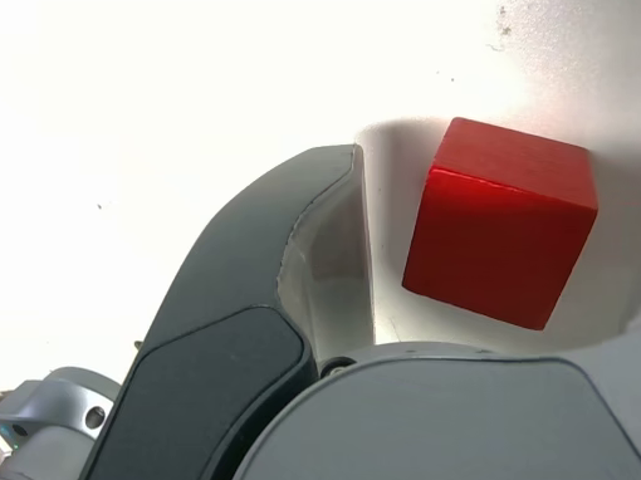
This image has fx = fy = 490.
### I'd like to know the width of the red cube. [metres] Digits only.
0.040

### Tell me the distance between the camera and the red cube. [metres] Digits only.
0.118

